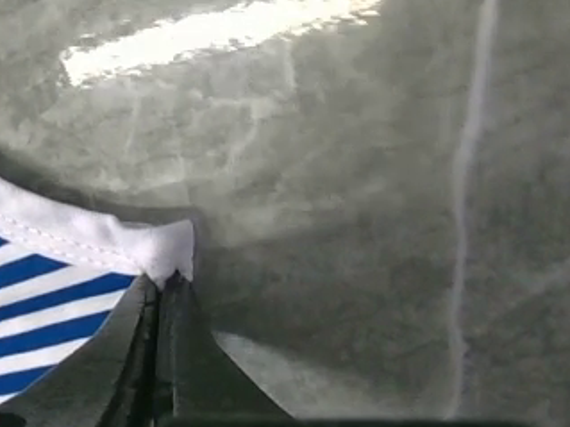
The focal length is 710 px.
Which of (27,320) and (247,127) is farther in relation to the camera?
(27,320)

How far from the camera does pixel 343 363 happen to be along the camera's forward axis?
142 mm

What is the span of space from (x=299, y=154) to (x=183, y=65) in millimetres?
28

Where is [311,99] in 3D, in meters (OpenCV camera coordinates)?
(0.004, -0.020, 0.126)

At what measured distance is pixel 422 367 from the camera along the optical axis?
0.450 feet

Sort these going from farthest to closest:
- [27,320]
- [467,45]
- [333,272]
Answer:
[27,320]
[333,272]
[467,45]

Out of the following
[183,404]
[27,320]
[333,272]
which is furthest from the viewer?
[27,320]

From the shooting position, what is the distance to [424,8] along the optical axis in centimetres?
11.6

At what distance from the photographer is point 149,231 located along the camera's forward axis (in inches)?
5.60

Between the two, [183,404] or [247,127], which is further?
[247,127]

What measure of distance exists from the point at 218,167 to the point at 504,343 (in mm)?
61

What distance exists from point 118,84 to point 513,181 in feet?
0.246

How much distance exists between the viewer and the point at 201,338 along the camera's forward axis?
0.106 meters

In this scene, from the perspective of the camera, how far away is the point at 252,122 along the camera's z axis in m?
0.131

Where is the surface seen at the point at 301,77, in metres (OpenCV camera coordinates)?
(0.003, -0.024, 0.126)

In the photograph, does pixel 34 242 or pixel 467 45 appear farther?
pixel 34 242

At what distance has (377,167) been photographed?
0.127m

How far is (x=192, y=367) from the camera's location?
9.3cm

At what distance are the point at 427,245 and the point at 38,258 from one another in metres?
0.085

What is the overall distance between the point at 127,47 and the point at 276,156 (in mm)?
36

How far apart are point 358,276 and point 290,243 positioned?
1.4cm

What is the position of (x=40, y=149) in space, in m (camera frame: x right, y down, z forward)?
(-0.054, -0.014, 0.149)

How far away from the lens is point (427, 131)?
12.2 centimetres
